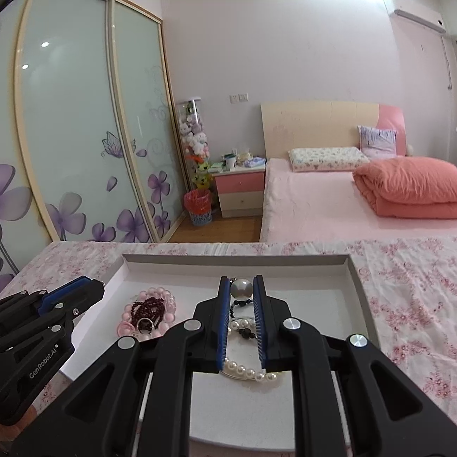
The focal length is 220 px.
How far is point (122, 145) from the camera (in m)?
1.284
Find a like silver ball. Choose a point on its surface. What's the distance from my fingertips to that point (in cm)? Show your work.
Where the fingertips would meet: at (243, 288), depth ≈ 12.9 cm
Like silver ball: at (241, 288), depth ≈ 12.5 cm
Ahead = object depth - fingertip depth = 12.5 - 12.9 = -0.4 cm
Right of the fingertips ≈ -0.1 cm
Down from the fingertips ≈ -0.1 cm
Straight-line distance = √(ahead² + right² + down²) = √((-0.4)² + (-0.1)² + (-0.1)²) = 0.4 cm
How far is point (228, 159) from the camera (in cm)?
192.2
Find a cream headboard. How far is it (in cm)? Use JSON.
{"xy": [291, 124], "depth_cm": 181.4}
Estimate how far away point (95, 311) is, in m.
0.232
